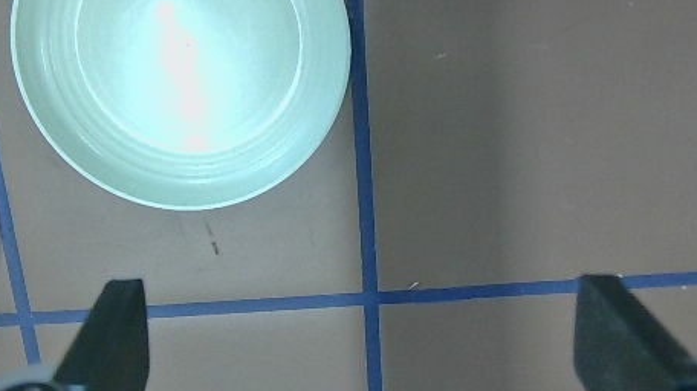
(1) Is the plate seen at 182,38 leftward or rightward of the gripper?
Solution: left
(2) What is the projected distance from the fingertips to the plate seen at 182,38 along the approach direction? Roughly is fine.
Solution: 28 centimetres
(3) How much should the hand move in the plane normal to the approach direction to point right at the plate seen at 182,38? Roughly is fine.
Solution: left: 9 centimetres and up: 3 centimetres
